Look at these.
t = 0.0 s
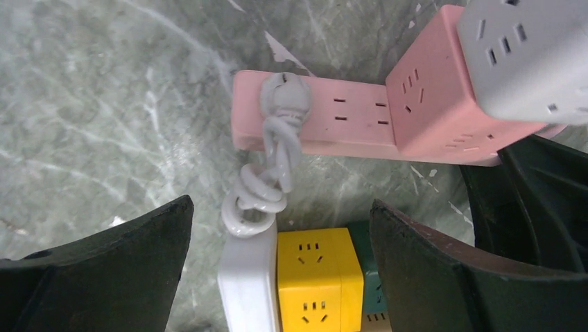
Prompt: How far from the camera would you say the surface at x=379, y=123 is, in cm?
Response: roughly 17.9 cm

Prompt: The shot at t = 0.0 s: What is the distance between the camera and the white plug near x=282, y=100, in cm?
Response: roughly 15.5 cm

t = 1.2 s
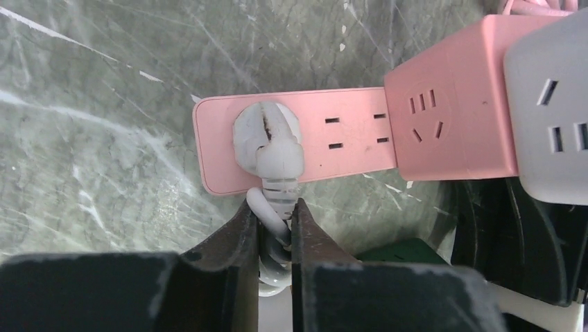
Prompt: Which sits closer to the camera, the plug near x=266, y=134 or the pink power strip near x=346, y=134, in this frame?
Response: the plug

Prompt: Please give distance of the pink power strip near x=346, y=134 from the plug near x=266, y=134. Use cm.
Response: roughly 5.2 cm

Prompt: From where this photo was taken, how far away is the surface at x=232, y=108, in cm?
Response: roughly 13.6 cm

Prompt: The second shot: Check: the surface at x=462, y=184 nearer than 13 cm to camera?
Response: no

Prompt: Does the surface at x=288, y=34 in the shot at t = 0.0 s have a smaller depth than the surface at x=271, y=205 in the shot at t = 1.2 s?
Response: no

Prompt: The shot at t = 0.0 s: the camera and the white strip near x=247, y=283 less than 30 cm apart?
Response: yes

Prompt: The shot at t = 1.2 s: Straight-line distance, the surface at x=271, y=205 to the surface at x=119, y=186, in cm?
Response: roughly 11.1 cm

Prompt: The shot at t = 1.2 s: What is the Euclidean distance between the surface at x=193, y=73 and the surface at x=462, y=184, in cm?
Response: roughly 19.9 cm

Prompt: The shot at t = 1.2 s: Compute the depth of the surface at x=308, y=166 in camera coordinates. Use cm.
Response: roughly 15.0 cm

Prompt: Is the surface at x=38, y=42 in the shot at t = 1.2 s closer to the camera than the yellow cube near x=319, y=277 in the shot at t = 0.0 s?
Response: yes

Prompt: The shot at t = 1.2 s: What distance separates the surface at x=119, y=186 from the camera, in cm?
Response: roughly 17.9 cm

